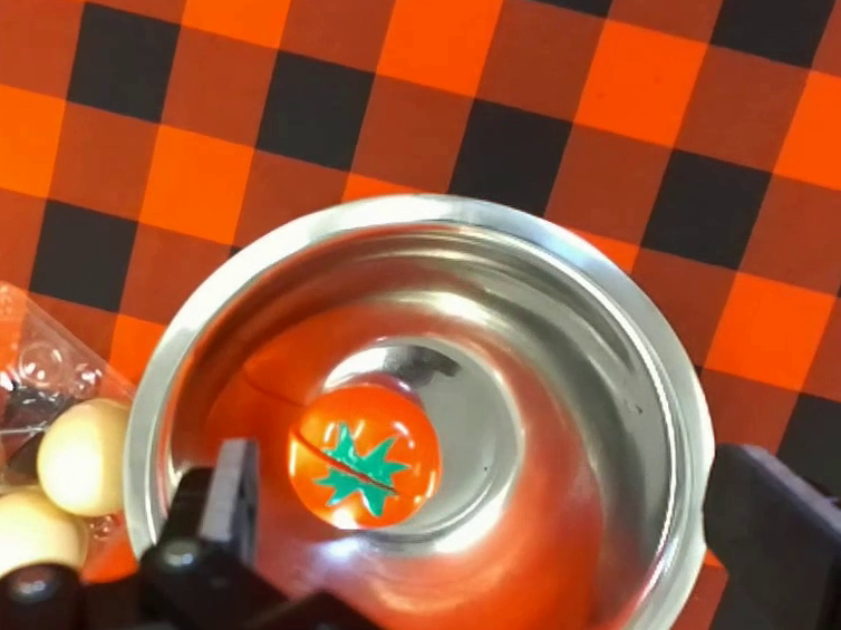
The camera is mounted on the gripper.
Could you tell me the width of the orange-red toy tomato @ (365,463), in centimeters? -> It measures about 5.6 centimeters.
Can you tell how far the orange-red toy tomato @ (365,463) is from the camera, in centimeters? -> The orange-red toy tomato @ (365,463) sits about 29.9 centimeters away.
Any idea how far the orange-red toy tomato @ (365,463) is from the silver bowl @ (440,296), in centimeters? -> Roughly 7.0 centimeters in a straight line.
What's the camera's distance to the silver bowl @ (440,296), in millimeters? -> Roughly 311 millimeters.
